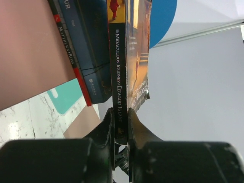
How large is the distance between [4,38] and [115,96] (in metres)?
0.085

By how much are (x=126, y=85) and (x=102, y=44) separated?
3.57 inches

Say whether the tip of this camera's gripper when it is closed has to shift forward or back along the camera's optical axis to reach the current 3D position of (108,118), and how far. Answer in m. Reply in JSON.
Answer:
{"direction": "back", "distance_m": 0.038}

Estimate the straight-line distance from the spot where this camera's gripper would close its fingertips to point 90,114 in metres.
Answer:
0.809

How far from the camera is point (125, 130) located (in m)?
0.132

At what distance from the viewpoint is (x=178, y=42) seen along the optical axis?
92.7cm

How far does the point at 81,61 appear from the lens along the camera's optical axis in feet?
0.532

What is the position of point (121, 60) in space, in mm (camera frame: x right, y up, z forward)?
(-2, 24, 115)

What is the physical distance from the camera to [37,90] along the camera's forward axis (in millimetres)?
115

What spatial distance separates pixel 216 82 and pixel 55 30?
0.953m

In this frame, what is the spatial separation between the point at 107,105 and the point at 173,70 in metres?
0.513

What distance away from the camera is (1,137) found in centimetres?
44.4

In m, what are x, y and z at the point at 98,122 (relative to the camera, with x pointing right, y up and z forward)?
(-0.171, -0.204, 1.007)

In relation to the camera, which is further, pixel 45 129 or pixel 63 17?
pixel 45 129

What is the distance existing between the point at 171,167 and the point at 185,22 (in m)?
0.858

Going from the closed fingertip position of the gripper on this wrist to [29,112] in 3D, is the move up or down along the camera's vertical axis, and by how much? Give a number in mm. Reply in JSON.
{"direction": "down", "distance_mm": 57}

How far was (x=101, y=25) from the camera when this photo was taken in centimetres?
19.4

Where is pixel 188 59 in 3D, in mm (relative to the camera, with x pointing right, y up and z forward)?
(398, 199, 915)

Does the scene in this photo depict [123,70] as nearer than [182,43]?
Yes

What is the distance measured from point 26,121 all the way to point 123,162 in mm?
383

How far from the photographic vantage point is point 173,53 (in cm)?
94.0

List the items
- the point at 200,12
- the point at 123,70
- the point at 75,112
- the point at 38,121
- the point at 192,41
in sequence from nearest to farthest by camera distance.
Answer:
the point at 123,70
the point at 38,121
the point at 200,12
the point at 75,112
the point at 192,41

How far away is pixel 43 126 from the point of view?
1.923ft

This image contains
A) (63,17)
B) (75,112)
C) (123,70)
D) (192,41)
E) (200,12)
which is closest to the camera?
(123,70)

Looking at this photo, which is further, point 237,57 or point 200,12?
point 237,57

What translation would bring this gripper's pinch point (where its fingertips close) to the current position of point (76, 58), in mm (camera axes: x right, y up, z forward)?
(-50, 55, 12)

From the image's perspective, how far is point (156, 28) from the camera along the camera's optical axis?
30.1 centimetres
